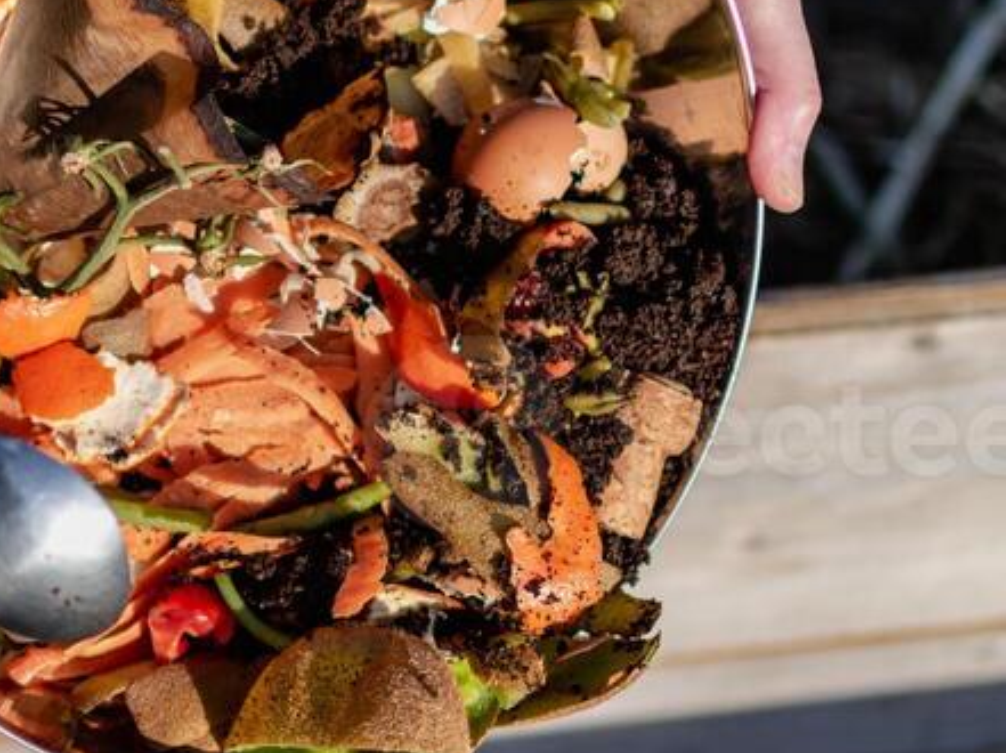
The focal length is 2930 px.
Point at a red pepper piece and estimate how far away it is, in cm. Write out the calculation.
Location: (427, 350)
Edge pixels: (377, 274), (468, 411)
Size in pixels = sqrt((468 - 377)^2 + (411 - 274)^2) = 164 px
Actual size: about 4.3 cm
Distance = focal length * actual size / size in pixels = 2930 * 4.3 / 164 = 76.8 cm
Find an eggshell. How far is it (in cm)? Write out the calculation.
Location: (541, 158)
Edge pixels: (457, 169), (626, 147)
Size in pixels = sqrt((626 - 457)^2 + (169 - 147)^2) = 170 px
Actual size: about 4.4 cm
Distance = focal length * actual size / size in pixels = 2930 * 4.4 / 170 = 75.8 cm
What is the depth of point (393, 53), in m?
0.779
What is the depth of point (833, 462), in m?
0.949
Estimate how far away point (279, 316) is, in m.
0.774
